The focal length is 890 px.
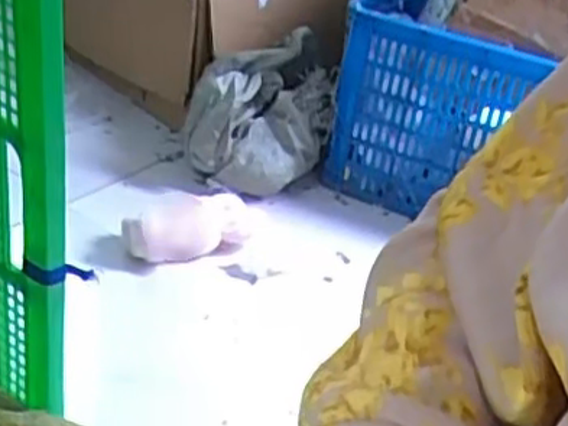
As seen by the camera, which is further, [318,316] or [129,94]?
[129,94]

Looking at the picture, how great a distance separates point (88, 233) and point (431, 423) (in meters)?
1.266

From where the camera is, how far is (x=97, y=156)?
1.703m

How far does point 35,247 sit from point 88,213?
64.1 centimetres

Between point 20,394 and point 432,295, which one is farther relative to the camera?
point 20,394

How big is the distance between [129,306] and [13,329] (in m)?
0.461

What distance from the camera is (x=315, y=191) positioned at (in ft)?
5.608

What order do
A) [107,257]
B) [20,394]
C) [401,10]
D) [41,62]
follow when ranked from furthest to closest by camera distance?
[401,10] > [107,257] > [20,394] > [41,62]

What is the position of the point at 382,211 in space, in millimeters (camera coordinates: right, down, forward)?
(188, -3, 1713)

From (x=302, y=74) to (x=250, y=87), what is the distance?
0.355 feet

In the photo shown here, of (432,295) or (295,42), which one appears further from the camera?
(295,42)

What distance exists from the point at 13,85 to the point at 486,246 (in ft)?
1.987

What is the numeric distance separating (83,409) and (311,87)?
0.709m

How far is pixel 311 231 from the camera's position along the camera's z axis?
1624 mm

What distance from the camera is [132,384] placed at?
1.452 metres

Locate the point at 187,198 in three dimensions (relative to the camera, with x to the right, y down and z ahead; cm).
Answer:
(-17.1, -2.6, 156.3)

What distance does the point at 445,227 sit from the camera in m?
0.337

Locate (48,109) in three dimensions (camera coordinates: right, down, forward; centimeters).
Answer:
(-22.1, -9.8, 82.6)

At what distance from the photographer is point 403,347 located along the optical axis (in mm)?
319

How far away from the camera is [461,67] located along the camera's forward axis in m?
1.500

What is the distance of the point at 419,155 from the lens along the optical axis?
64.75 inches

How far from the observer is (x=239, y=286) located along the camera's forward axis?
56.79 inches

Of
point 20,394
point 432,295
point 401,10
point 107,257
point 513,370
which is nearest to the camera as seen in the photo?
point 513,370
